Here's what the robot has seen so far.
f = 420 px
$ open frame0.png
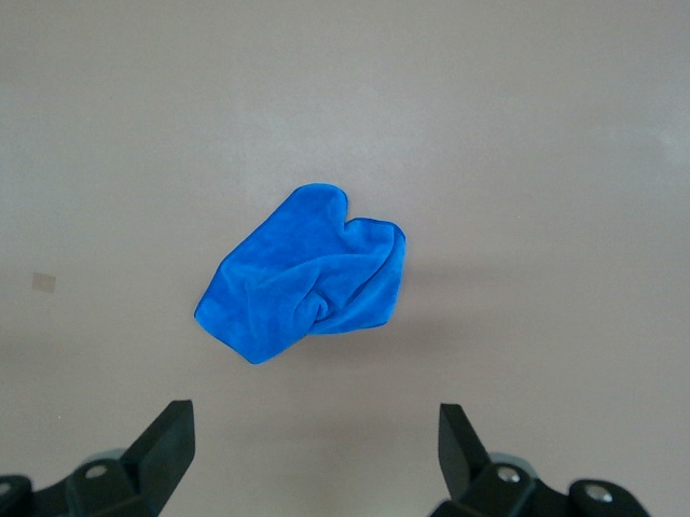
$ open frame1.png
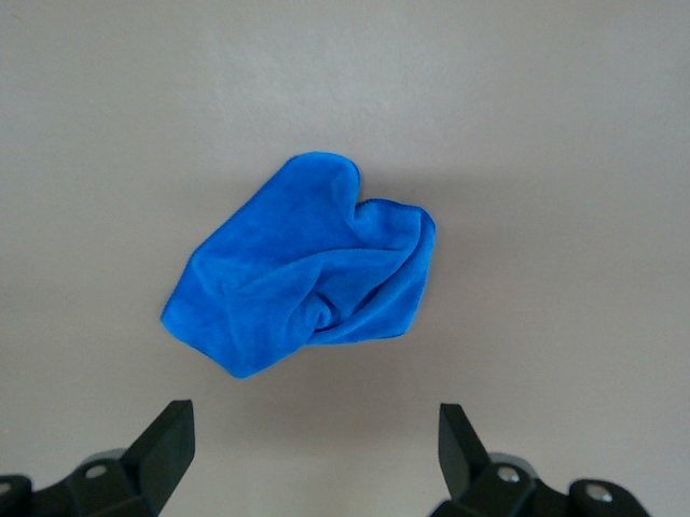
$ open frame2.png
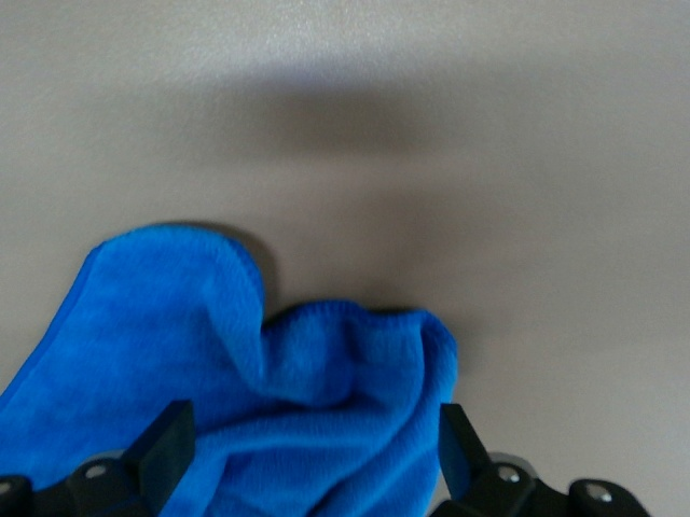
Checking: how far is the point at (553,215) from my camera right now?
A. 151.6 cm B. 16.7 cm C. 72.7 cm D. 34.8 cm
B.
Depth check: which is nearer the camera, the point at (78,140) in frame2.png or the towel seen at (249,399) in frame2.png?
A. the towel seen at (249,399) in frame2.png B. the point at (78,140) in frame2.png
B.
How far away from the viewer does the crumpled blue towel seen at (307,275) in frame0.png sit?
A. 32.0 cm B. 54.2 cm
B.
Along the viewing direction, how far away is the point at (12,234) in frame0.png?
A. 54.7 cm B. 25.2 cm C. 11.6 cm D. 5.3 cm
A.
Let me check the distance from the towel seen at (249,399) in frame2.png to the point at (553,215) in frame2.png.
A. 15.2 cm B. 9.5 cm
A.
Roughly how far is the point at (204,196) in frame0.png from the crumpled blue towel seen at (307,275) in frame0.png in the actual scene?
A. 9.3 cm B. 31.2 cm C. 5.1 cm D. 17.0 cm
D.
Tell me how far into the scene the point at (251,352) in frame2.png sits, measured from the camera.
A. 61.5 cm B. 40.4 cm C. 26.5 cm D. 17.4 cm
D.
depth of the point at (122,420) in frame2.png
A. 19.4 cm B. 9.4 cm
A.
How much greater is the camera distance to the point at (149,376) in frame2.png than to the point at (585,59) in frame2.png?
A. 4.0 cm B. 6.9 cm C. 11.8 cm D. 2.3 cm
A.
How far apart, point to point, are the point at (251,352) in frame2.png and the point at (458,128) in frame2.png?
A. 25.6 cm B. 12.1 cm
B.
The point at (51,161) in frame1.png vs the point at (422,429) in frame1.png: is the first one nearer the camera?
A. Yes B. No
A.
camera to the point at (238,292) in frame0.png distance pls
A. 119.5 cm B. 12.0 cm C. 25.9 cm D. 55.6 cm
D.
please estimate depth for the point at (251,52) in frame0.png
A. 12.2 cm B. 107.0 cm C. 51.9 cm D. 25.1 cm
C.
